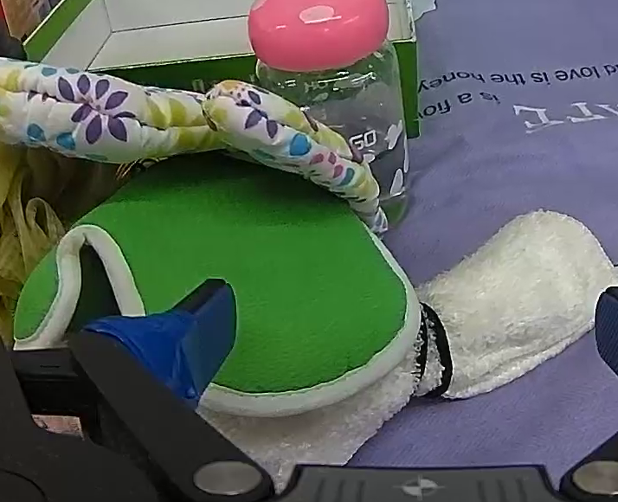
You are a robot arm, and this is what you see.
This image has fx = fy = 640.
camera-to-pink mushroom lid distance (millimeters) ... 260
the surface at (x=394, y=268) depth (millimeters) ... 224
open green box pixel ... (x=214, y=19)
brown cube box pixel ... Not in view.
white fluffy cloth position in the image ... (x=525, y=287)
